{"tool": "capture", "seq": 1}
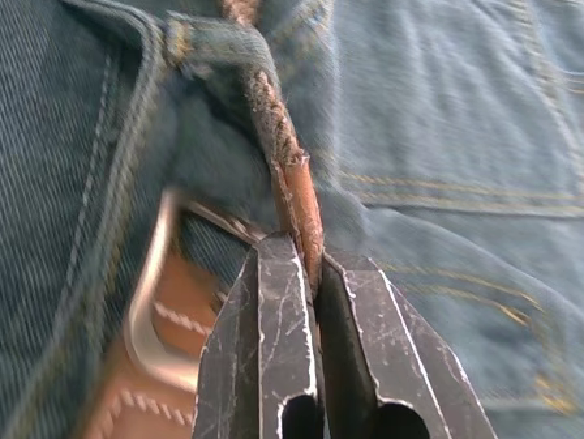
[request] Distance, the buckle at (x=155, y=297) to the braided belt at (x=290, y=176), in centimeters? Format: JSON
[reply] {"value_cm": 4.8}
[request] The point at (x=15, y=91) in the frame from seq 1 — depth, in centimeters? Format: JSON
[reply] {"value_cm": 12.2}
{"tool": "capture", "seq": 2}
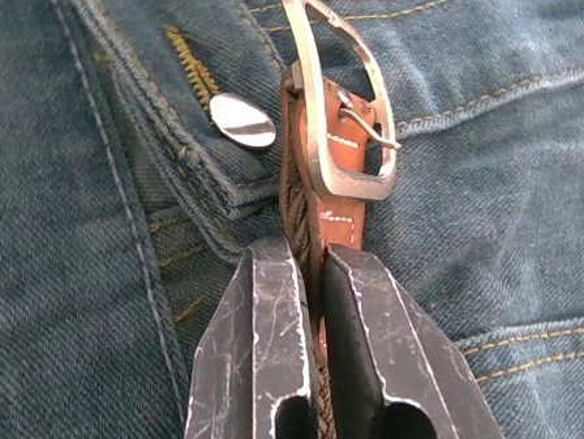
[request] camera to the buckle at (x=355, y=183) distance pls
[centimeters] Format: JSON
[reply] {"value_cm": 10.1}
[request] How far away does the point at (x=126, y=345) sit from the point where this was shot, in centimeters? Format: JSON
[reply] {"value_cm": 10.1}
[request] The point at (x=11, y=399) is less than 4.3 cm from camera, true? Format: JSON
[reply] {"value": false}
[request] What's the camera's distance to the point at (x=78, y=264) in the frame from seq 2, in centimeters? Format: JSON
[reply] {"value_cm": 10.3}
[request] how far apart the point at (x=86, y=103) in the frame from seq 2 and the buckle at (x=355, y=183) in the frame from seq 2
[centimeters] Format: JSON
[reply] {"value_cm": 6.3}
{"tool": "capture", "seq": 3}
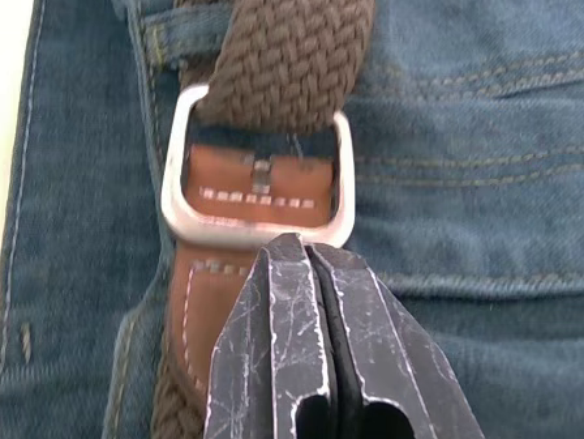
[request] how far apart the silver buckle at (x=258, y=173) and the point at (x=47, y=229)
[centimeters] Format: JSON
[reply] {"value_cm": 5.9}
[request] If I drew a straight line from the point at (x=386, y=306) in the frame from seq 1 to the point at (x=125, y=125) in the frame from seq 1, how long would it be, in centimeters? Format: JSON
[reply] {"value_cm": 8.9}
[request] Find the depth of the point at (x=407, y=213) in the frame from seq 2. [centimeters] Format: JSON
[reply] {"value_cm": 12.2}
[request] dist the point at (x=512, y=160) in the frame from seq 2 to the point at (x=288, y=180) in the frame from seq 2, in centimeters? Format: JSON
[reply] {"value_cm": 7.3}
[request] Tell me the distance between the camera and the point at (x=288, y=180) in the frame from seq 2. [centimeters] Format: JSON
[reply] {"value_cm": 9.8}
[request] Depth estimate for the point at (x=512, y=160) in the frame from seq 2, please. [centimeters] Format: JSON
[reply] {"value_cm": 13.9}
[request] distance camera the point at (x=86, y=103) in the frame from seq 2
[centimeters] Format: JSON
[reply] {"value_cm": 11.2}
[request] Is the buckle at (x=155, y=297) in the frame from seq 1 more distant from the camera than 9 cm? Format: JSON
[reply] {"value": true}
